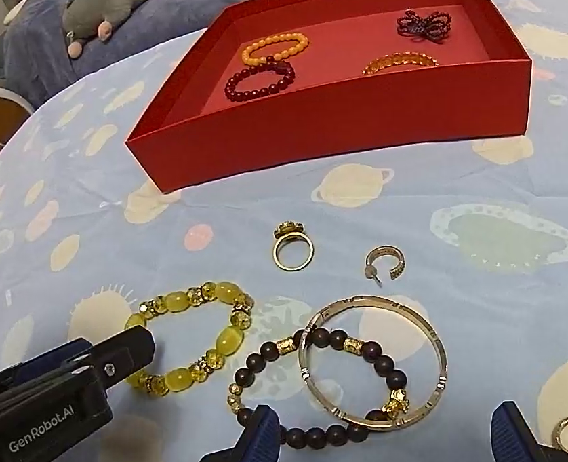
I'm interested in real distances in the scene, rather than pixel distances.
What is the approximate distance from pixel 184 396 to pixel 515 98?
0.733ft

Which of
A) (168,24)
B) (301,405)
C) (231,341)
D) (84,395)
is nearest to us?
(84,395)

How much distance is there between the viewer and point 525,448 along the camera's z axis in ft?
0.244

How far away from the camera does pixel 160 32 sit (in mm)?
969

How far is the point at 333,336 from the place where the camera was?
16.8 centimetres

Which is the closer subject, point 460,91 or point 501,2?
point 460,91

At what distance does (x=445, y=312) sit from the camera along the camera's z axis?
0.160m

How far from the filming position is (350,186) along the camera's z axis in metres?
0.225

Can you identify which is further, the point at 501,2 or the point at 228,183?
the point at 501,2

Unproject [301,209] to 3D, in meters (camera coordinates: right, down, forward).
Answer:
(0.009, -0.012, 0.227)

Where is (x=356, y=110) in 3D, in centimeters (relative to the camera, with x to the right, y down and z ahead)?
(3.7, -6.6, 22.0)

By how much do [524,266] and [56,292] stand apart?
0.966 ft

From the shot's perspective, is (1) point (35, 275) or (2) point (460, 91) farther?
(1) point (35, 275)

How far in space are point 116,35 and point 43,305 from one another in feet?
3.356

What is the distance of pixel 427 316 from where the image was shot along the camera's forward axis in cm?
16.2

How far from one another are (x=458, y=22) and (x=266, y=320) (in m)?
0.315

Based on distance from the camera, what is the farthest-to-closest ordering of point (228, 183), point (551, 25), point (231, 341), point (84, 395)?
point (551, 25), point (228, 183), point (231, 341), point (84, 395)

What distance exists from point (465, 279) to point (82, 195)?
1.045ft

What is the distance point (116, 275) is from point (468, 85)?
0.230 metres

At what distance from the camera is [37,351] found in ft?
0.800

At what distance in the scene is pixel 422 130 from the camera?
0.730ft

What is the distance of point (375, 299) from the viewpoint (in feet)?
0.567

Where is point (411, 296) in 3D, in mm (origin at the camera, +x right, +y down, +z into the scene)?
(54, 27, 170)
